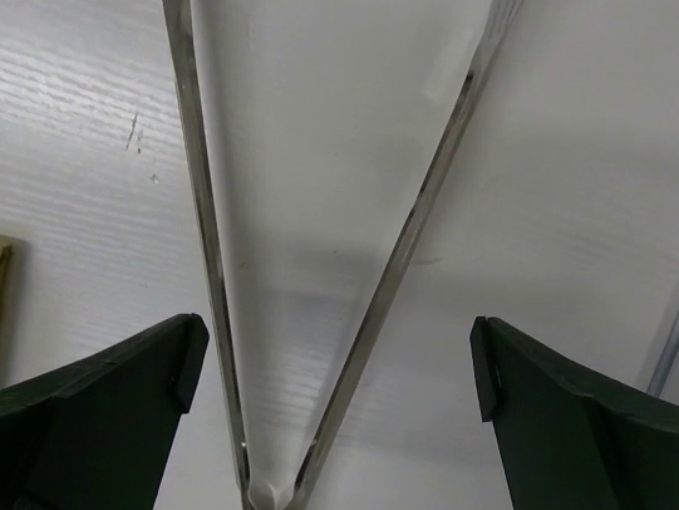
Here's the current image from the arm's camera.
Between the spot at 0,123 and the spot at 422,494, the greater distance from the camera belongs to the spot at 422,494.
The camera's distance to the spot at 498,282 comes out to 0.202 metres.
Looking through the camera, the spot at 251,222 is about 0.191 metres away.
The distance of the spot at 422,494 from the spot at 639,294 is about 0.132 metres.
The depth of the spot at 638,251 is 0.203 metres.
